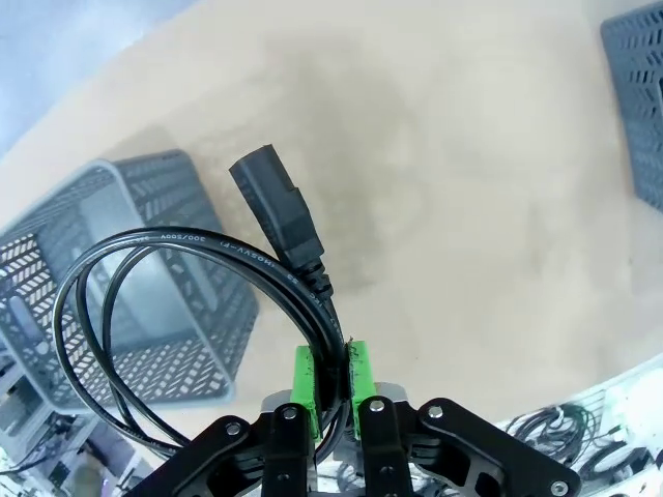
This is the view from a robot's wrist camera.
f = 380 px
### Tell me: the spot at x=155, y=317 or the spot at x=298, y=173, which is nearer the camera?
the spot at x=298, y=173

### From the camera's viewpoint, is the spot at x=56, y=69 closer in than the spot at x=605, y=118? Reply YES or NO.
NO

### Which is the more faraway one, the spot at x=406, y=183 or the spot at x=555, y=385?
the spot at x=555, y=385

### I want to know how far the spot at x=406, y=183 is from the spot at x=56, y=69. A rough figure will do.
about 1.41m

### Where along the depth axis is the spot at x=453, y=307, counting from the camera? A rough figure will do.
about 0.38m

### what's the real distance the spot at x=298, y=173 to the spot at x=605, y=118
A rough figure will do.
about 0.32m

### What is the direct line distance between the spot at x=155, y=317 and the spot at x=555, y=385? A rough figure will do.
about 0.53m

